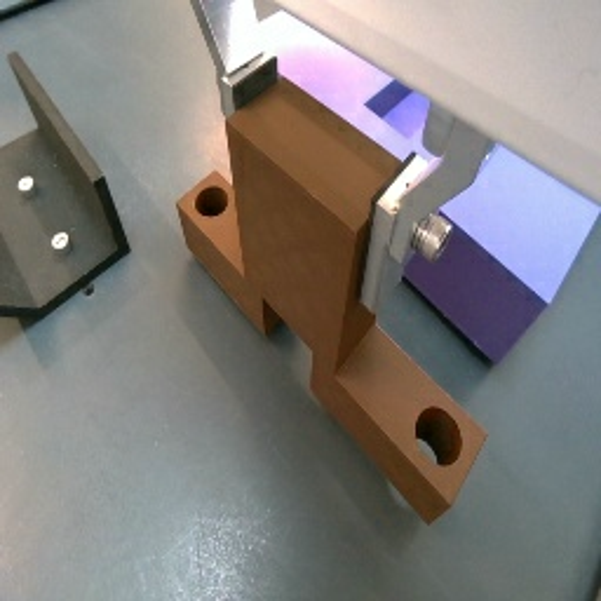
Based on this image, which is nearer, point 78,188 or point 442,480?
point 442,480

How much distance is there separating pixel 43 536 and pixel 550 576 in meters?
0.234

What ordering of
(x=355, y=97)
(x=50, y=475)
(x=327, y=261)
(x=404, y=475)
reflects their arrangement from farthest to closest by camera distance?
(x=355, y=97) > (x=50, y=475) > (x=404, y=475) > (x=327, y=261)

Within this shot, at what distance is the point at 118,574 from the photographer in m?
0.161

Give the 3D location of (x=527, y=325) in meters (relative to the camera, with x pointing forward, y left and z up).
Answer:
(0.181, -0.116, -0.009)

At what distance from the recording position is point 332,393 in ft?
0.573

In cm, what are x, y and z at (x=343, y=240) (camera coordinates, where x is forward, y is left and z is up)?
(11.4, -1.6, 1.4)

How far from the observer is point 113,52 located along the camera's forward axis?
330 mm

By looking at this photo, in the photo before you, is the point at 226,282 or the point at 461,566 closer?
the point at 461,566

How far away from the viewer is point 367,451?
0.575 ft

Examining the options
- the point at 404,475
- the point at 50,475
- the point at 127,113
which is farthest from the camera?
the point at 127,113

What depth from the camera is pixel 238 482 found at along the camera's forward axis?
180 millimetres

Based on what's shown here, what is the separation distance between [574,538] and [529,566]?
27 millimetres

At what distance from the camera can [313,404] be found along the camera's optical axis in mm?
199

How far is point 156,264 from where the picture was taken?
0.233 meters

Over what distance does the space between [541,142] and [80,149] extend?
0.219 metres

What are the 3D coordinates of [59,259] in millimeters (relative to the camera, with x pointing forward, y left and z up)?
(223, 144, 19)

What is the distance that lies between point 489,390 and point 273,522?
0.132m

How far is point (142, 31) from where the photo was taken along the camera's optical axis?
34.7 cm

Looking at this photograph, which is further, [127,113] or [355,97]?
[127,113]

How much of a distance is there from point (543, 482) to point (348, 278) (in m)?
0.149

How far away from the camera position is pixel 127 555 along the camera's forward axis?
164 mm

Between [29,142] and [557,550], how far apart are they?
37.7cm
